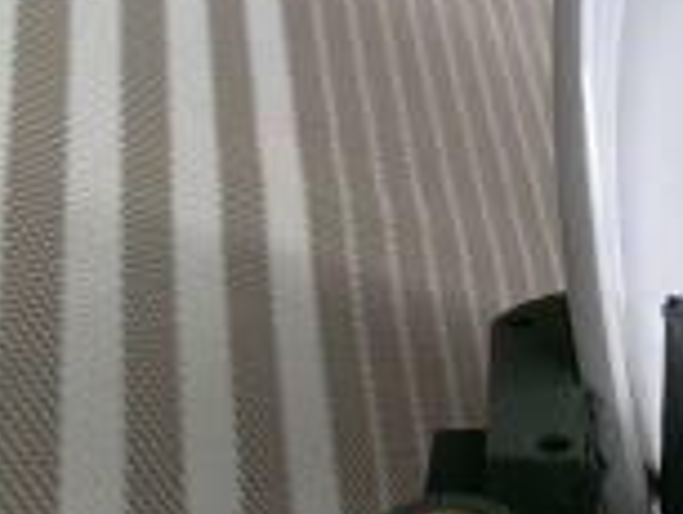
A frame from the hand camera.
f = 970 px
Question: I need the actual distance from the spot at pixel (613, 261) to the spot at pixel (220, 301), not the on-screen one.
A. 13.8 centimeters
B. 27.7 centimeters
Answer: A. 13.8 centimeters

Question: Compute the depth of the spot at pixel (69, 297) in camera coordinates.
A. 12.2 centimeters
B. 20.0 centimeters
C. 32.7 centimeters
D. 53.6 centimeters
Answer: B. 20.0 centimeters

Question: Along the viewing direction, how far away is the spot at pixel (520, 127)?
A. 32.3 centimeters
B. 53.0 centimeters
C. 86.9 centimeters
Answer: A. 32.3 centimeters

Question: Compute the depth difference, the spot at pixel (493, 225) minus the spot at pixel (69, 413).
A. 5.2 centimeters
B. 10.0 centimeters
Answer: B. 10.0 centimeters

